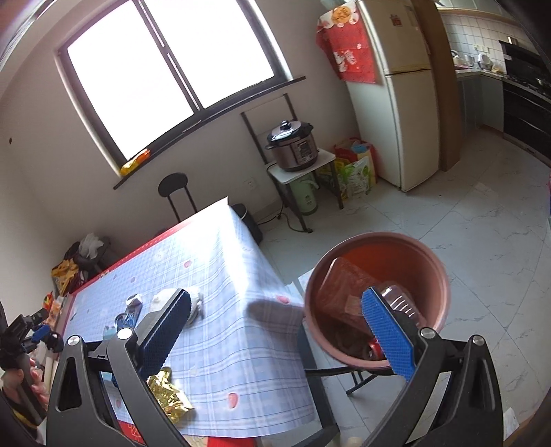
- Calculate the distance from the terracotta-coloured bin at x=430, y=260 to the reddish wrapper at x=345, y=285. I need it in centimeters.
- 17.4 centimeters
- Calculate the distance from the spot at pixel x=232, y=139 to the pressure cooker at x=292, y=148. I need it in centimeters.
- 48.7 centimeters
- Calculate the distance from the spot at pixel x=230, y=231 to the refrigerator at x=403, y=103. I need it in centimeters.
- 121.0 centimeters
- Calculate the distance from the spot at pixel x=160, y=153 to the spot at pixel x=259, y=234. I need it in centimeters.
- 93.5 centimeters
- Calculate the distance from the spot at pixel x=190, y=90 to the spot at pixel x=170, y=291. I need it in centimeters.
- 137.8 centimeters
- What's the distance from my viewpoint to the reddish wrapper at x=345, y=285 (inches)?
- 15.1 inches
